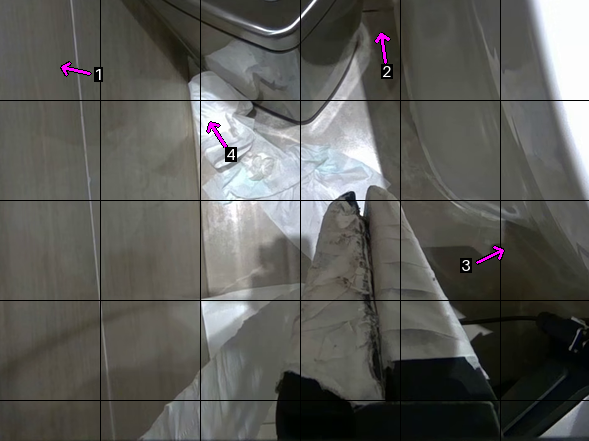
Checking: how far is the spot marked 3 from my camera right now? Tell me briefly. I'd say 24.0 inches.
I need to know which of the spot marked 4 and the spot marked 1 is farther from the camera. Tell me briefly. The spot marked 4 is deeper.
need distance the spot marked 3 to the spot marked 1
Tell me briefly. That's roughly 23.7 inches.
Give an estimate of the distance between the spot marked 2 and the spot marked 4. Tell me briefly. The distance is about 12.1 inches.
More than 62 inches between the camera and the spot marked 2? no
